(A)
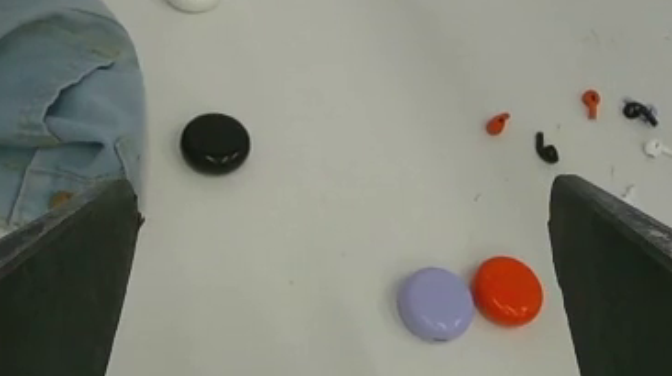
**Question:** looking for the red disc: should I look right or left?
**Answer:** Right.

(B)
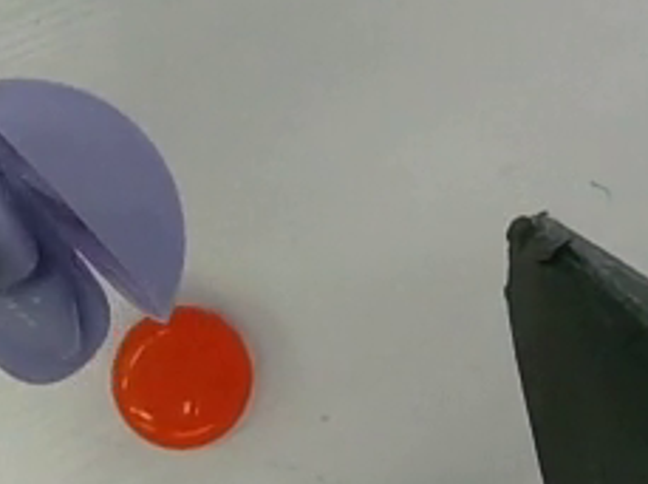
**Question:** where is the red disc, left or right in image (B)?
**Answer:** Left.

